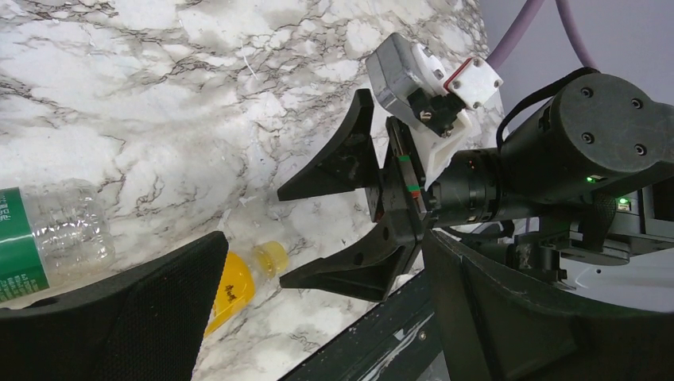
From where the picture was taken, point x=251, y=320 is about 321 mm away.
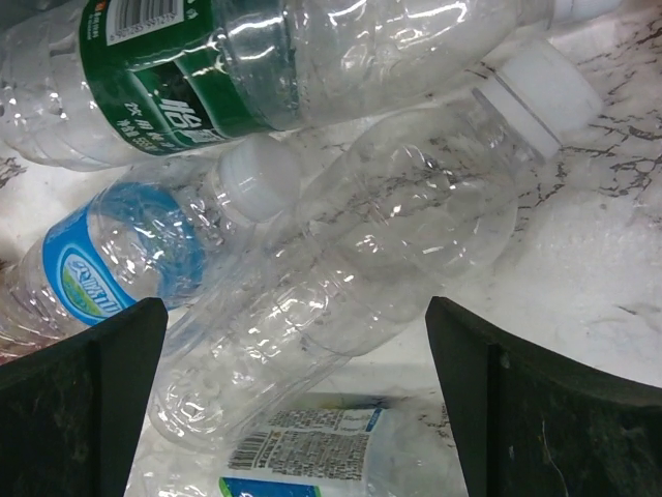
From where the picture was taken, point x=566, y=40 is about 156 mm away.
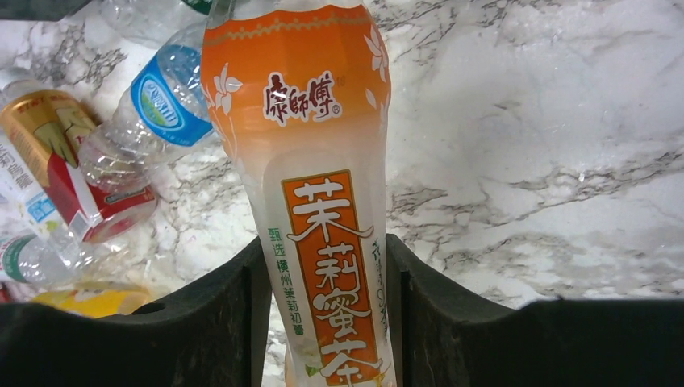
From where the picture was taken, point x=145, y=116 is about 247 mm away.
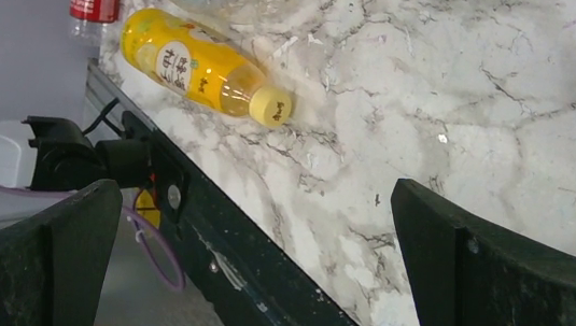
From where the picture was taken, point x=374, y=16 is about 305 mm away.
